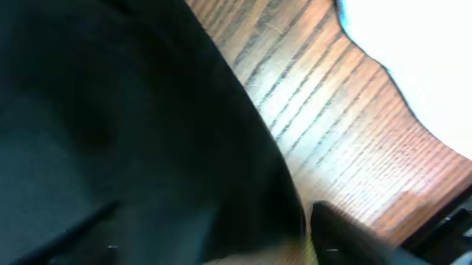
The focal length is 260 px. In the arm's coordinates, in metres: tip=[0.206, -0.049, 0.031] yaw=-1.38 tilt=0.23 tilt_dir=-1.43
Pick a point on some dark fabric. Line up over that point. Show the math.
Dark fabric: at (110, 115)
Spot straight below the gripper: (202, 159)
Gap right in the picture ≈ -0.038 m
Gap up in the picture ≈ 0.027 m
Picture right, in the arm's axes = (cos(yaw), sin(yaw)) = (cos(-1.38), sin(-1.38)) = (0.190, -0.982)
Picture up, in the arm's axes = (-sin(yaw), cos(yaw)) = (0.982, 0.190)
Move = gap right × picture right + gap up × picture up = -0.038 × (0.190, -0.982) + 0.027 × (0.982, 0.190) = (0.019, 0.042) m
New position = tip + move = (0.206, -0.049) + (0.019, 0.042) = (0.225, -0.007) m
Length of the move = √(0.019² + 0.042²) = 0.046 m
Already lined up (within 0.02 m)? 0.046 ≥ 0.02, so no
